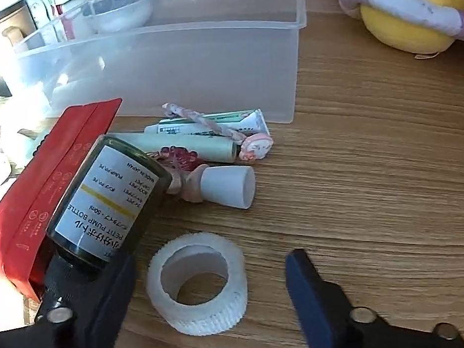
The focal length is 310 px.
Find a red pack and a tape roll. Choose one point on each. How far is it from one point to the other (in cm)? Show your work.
Red pack: pixel (7, 250), depth ≈ 12.5 cm
Tape roll: pixel (194, 254), depth ≈ 12.3 cm
Difference in the image plane ≈ 9.4 cm
Depth difference = 12.5 − 12.3 = 0.2 cm
Distance = √(difference in the image plane² + depth difference²) = √(9.4² + 0.2²) = 9.4 cm
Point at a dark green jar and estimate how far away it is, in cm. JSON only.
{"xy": [117, 189], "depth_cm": 11.9}
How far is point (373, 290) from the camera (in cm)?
11.6
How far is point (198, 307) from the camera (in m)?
0.103
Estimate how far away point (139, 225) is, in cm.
12.4
